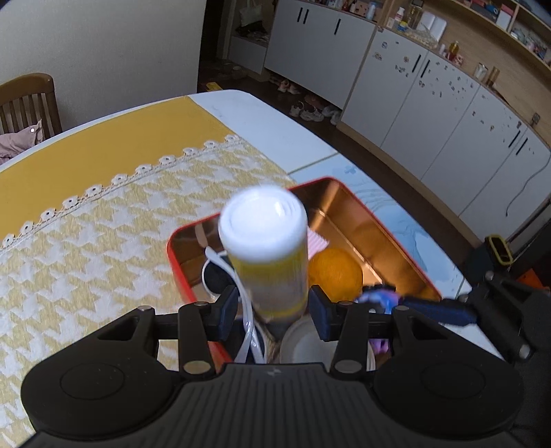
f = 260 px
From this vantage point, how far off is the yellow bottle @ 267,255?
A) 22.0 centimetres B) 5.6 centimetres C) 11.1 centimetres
C)
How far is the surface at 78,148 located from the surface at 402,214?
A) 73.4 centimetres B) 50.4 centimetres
B)
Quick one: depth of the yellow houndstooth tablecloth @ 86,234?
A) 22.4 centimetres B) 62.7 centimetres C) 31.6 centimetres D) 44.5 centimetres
A)
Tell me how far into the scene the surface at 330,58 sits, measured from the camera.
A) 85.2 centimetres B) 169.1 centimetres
B)
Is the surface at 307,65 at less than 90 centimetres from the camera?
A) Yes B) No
B)
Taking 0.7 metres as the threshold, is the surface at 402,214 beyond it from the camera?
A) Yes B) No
B)
